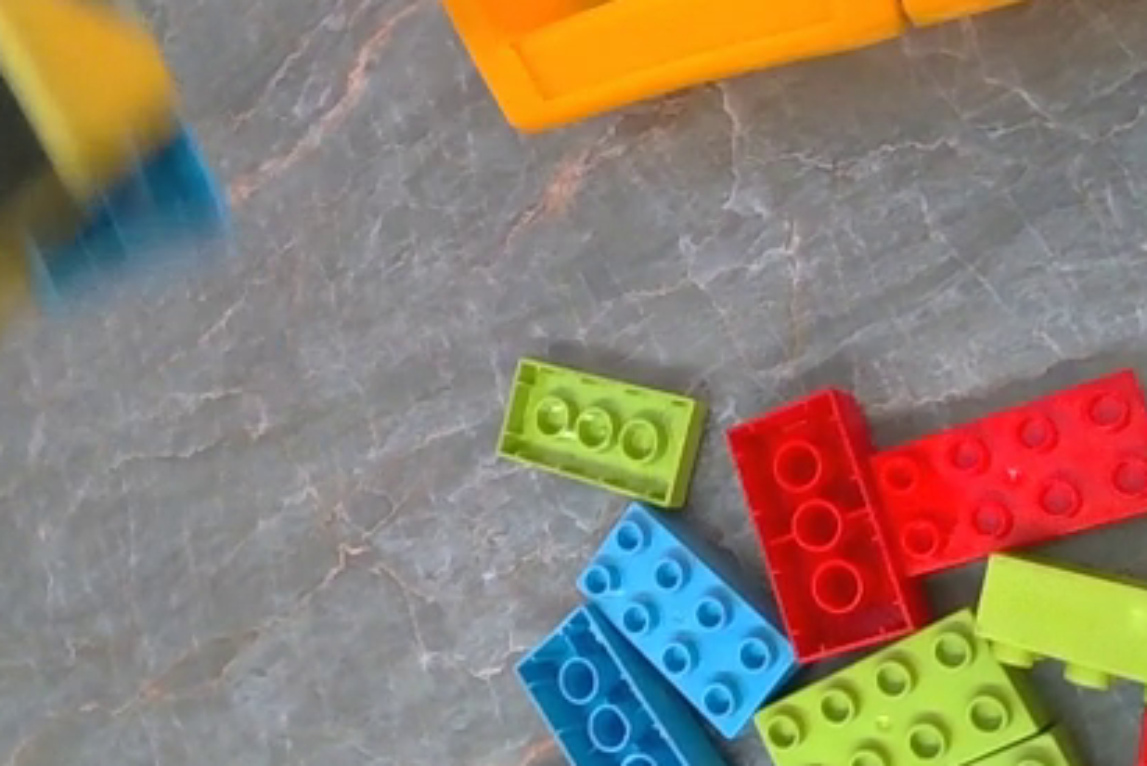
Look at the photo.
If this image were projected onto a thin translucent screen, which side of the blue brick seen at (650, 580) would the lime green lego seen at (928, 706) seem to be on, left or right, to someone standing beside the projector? right
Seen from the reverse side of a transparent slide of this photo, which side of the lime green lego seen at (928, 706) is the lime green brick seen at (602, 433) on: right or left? right
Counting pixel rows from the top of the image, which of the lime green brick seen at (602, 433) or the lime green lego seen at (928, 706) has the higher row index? the lime green lego
